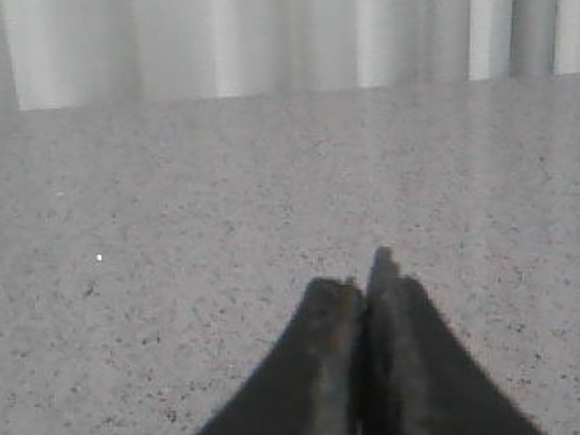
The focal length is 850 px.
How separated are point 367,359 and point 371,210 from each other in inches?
18.14

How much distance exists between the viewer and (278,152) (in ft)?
2.19

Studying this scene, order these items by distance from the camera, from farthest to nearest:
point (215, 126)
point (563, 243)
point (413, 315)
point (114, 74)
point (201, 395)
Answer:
1. point (114, 74)
2. point (215, 126)
3. point (563, 243)
4. point (201, 395)
5. point (413, 315)

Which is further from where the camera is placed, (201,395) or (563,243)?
(563,243)

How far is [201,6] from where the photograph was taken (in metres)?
0.76

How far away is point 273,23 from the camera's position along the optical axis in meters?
0.78

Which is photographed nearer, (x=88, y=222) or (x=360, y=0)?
(x=88, y=222)

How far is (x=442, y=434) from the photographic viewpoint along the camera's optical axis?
7.9cm

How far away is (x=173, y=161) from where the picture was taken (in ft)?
2.19

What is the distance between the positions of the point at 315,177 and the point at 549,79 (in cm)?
29.3

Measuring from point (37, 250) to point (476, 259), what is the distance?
270mm

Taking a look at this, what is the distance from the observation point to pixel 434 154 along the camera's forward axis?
2.125 ft

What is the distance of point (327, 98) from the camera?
773 mm

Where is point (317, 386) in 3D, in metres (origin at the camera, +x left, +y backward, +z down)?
(-0.003, -0.090, 0.017)

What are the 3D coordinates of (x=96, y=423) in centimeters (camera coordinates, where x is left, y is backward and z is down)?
(8.5, -40.5, 9.1)

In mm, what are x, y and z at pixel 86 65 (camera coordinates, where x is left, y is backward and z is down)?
(181, -780, -137)

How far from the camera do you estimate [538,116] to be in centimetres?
70.4

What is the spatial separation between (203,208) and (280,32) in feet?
0.84

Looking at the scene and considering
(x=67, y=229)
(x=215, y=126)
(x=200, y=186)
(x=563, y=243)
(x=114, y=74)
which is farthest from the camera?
(x=114, y=74)

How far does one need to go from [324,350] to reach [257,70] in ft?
2.32

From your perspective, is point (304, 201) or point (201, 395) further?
point (304, 201)

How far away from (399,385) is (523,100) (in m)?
0.69

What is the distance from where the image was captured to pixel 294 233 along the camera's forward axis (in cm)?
55.1
